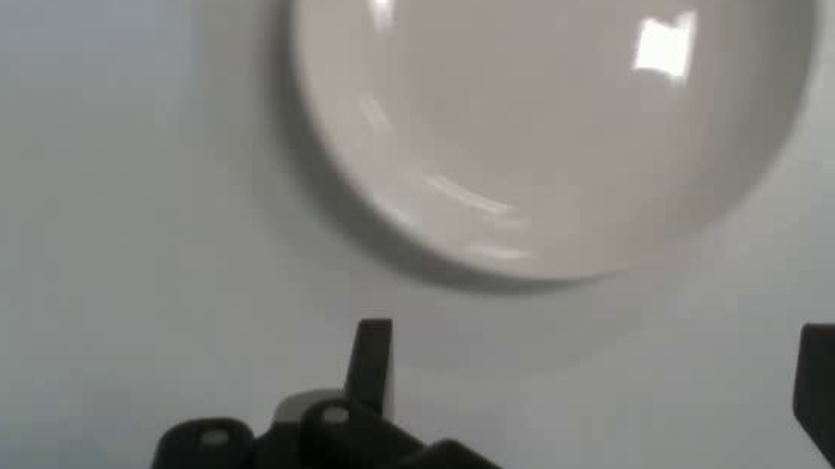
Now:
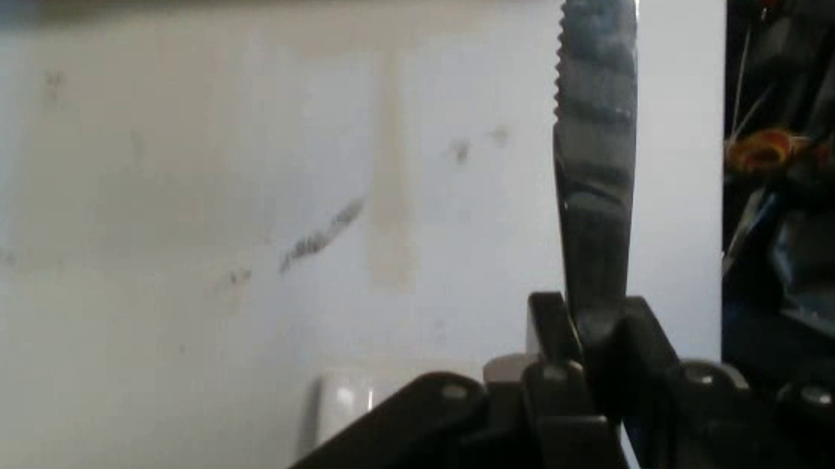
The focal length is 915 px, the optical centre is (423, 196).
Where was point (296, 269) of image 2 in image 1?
out of view
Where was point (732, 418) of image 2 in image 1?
on the gripper
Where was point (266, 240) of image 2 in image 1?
out of view
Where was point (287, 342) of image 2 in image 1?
out of view
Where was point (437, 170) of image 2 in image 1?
out of view
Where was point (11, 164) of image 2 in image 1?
out of view
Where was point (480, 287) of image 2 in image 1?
out of view
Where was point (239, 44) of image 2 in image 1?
out of view
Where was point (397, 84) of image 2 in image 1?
out of view
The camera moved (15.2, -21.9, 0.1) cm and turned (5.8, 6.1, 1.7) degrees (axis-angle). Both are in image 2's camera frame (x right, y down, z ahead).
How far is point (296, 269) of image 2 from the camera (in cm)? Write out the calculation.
Match in image 1: out of view, so can't triangulate
Estimated depth ≈ 38.6 cm
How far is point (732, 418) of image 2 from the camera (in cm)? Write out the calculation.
Match in image 1: it moves with the camera, so can't triangulate
Estimated depth ≈ 12.5 cm
